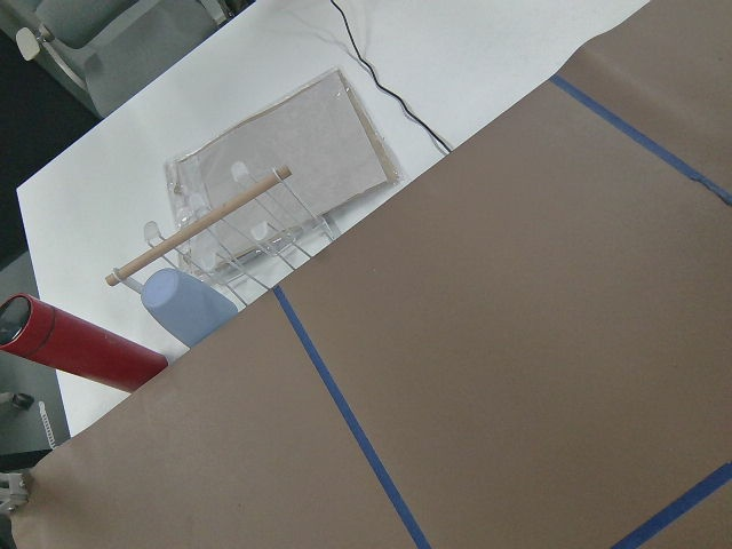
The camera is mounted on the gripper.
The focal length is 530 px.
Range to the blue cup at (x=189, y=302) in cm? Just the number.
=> 60.8
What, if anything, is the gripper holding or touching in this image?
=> No object is visibly being held or touched by a gripper.
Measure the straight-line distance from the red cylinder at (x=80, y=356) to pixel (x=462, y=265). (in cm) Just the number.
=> 43.9
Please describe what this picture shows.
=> The picture shows a white table partly covered by a brown sheet marked with blue tape, with a red cylindrical container, a light blue cup on a wire rack with a wooden bar, a flat item in clear plastic and a black cable on it, and a grey chair beside it.
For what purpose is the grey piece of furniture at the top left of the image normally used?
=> It is normally used for sitting.
